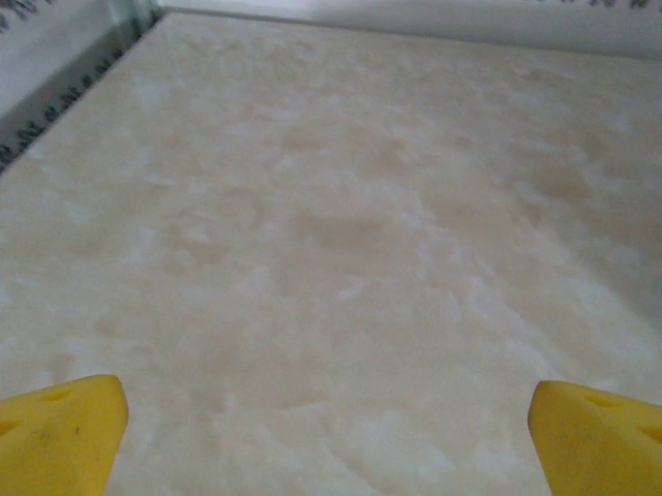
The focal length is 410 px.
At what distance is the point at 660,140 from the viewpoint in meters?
0.29

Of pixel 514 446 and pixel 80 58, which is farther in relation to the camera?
pixel 80 58

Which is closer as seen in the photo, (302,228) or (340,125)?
(302,228)

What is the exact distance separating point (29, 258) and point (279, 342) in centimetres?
14.3

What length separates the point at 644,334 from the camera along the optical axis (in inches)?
7.58

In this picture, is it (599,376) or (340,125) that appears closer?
(599,376)

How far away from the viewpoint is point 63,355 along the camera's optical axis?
0.18m

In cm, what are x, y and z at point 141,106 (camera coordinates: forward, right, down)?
(30.6, -13.9, -11.0)

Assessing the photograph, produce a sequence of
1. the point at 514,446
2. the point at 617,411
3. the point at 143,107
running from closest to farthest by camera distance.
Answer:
the point at 617,411 < the point at 514,446 < the point at 143,107

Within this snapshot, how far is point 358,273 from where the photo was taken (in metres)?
0.21

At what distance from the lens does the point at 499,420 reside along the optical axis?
0.17 metres

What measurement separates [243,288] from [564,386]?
0.493ft

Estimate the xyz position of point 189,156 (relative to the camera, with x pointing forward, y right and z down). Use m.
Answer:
(0.269, -0.089, -0.063)

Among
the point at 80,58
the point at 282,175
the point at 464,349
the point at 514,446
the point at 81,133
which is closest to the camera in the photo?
the point at 514,446

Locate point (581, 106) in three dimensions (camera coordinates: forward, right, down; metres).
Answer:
(0.320, 0.205, -0.115)

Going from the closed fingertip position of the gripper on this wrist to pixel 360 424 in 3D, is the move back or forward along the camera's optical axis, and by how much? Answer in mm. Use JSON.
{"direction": "forward", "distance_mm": 70}

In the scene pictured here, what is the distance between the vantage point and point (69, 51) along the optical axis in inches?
14.59

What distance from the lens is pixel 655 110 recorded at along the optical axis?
320 mm

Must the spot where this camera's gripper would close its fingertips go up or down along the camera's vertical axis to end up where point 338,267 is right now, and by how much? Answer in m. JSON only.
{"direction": "up", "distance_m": 0.026}

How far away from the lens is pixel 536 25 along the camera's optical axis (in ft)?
1.26

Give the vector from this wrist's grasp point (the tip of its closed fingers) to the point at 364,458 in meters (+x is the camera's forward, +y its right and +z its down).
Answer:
(0.062, 0.015, 0.045)

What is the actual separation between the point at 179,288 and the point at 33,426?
5.39 inches

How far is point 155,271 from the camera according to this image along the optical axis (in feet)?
0.69

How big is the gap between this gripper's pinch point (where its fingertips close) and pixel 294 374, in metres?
0.09

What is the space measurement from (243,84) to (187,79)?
0.05 metres

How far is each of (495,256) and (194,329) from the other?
160mm

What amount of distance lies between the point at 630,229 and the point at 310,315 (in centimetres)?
19.5
